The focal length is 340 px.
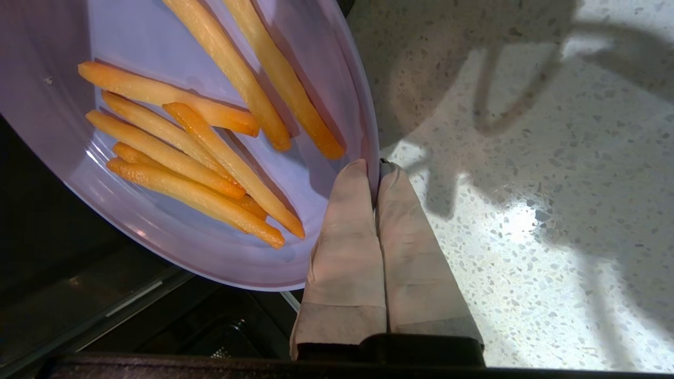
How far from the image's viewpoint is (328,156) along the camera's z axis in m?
0.135

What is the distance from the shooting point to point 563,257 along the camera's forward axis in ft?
0.529

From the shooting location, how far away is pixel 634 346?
0.507ft

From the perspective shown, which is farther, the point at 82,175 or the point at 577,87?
the point at 82,175

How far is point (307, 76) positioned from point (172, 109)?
0.230ft

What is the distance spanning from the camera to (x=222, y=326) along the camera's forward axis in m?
0.255

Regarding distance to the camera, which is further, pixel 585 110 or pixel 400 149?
pixel 400 149

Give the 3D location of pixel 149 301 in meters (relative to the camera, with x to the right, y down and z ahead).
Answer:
(-0.137, 0.080, 0.242)

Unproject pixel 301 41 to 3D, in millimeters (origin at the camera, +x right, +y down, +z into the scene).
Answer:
(-13, -53, 119)

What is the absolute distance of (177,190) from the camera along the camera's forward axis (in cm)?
17.2

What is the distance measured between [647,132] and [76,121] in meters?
0.272

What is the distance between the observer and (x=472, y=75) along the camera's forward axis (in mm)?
158

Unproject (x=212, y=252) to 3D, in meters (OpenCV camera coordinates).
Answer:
(-0.076, 0.037, 0.201)

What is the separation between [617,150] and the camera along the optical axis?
135 millimetres

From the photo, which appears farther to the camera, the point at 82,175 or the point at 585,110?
the point at 82,175

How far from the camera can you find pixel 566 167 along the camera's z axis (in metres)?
0.148

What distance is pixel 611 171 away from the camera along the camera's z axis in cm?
13.9

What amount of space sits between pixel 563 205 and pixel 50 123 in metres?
0.263

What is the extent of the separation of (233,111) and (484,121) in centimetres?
11.8

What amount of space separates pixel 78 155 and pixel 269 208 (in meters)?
0.123

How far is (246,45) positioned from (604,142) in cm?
14.9
